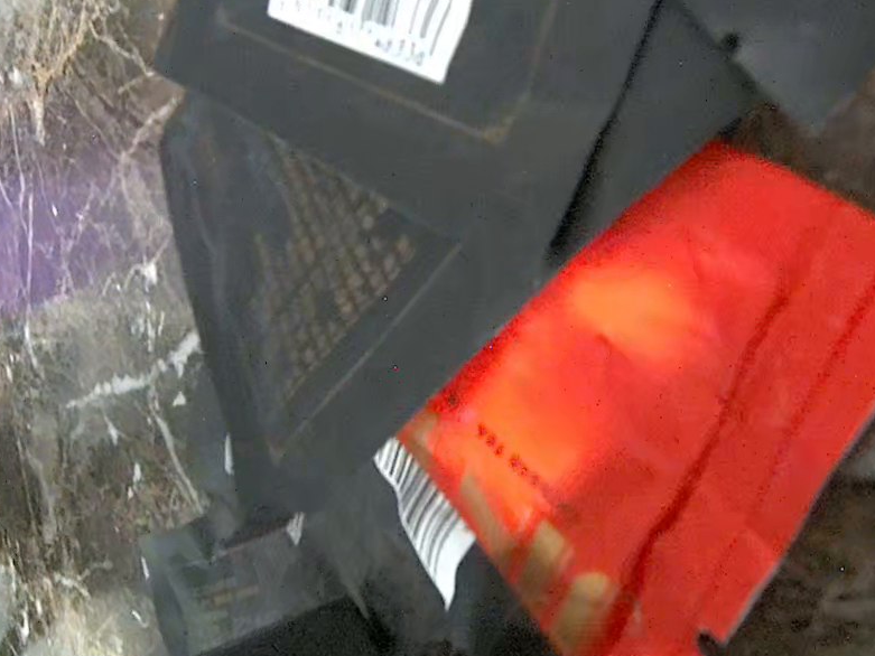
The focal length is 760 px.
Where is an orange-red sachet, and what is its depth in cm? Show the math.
Position in the image: (687, 404)
Endpoints: (520, 599), (816, 185)
Span in the image = √((816 - 520)² + (599 - 185)²) = 509 px
Actual span ≈ 5.6 cm
Distance from the camera = focal length · actual span / span in the image = 760 · 5.6 / 509 = 8.4 cm
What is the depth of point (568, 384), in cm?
8.8
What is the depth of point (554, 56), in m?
0.08
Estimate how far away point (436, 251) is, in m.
0.09
